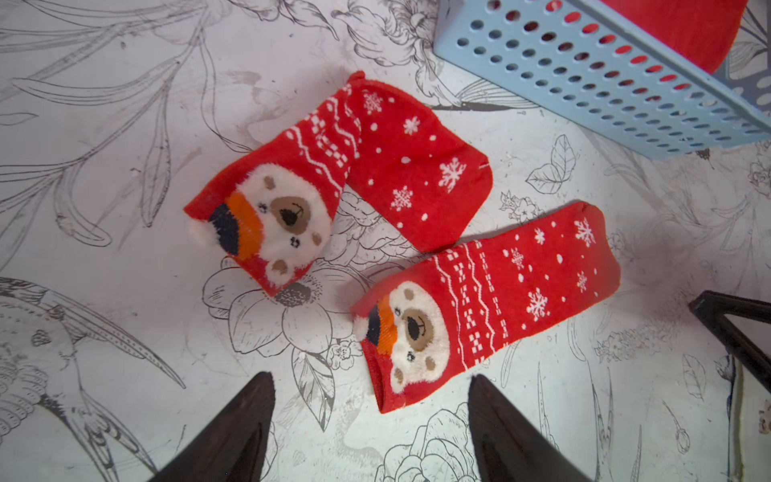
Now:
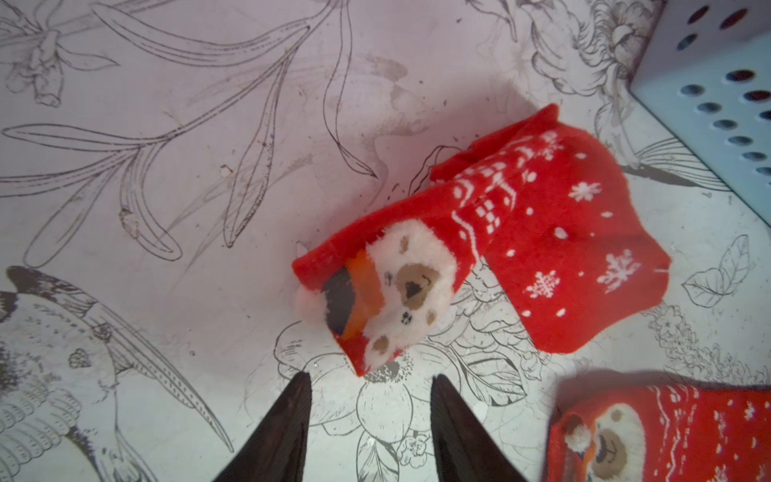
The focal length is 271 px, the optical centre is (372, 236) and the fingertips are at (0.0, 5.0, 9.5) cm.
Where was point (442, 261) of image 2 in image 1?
[305, 191]
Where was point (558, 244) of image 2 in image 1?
[404, 167]
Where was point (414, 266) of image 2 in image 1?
[284, 198]
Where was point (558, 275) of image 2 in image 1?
[410, 188]
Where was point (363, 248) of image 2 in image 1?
[234, 188]
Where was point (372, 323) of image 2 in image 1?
[264, 247]
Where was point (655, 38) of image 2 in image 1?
[439, 16]
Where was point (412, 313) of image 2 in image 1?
[298, 237]
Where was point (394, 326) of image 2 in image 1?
[286, 250]
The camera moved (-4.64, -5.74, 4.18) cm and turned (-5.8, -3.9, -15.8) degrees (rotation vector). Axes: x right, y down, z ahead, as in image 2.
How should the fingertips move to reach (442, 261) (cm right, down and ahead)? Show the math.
Match in image 1: (305, 191)
Lens distortion: small
Corrected for the turn = (305, 191) rotated by (5.8, 3.9, 15.8) degrees = (341, 149)
Disparity in y = 149 − 261 = -112 px
Pixels from centre = 149 − 236 = -87 px
Depth = (focal length × move down − pixels from centre × move ahead) ÷ disparity = (271 × (-5.74) − (-87) × 4.18) ÷ (-112) = (-1555.54 − (-363.66)) ÷ (-112) = -1191.88 ÷ (-112) = 10.6 cm
Right of the camera = (x − centre x) × depth ÷ focal length = (442 − 372) × 10.6 ÷ 271 = 2.7 cm
Down from the camera = (y − centre y) × depth ÷ focal length = (261 − 236) × 10.6 ÷ 271 = 1.0 cm
Offset = (right, down, depth) − fingertips = (2.7, 1.0, 10.6) − (0.0, 5.0, 9.5) = (2.7, -4.0, 1.1) cm
Between the fingers? no
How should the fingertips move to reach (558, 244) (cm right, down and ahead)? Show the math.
Match in image 1: (404, 167)
Lens distortion: small
Corrected for the turn = (404, 167) rotated by (5.8, 3.9, 15.8) degrees = (446, 151)
Disparity in x = 446 − 558 = -112 px
Pixels from centre = 446 − 372 = 74 px
Depth = (focal length × move right − pixels from centre × move ahead) ÷ disparity = (271 × (-4.64) − 74 × 4.18) ÷ (-112) = (-1257.44 − 309.32) ÷ (-112) = -1566.76 ÷ (-112) = 14.0 cm
Right of the camera = (x − centre x) × depth ÷ focal length = (558 − 372) × 14.0 ÷ 271 = 9.6 cm
Down from the camera = (y − centre y) × depth ÷ focal length = (244 − 236) × 14.0 ÷ 271 = 0.4 cm
Offset = (right, down, depth) − fingertips = (9.6, 0.4, 14.0) − (0.0, 5.0, 9.5) = (9.6, -4.6, 4.5) cm
Between the fingers? no
